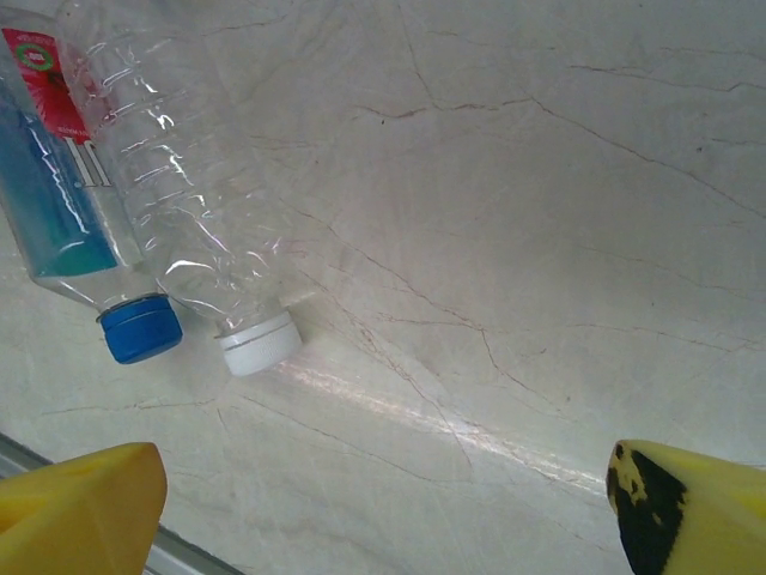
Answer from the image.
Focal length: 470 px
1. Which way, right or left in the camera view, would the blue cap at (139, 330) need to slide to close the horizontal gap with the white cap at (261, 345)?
right
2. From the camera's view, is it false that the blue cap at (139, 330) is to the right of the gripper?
yes
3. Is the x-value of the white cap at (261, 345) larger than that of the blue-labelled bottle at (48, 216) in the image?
yes
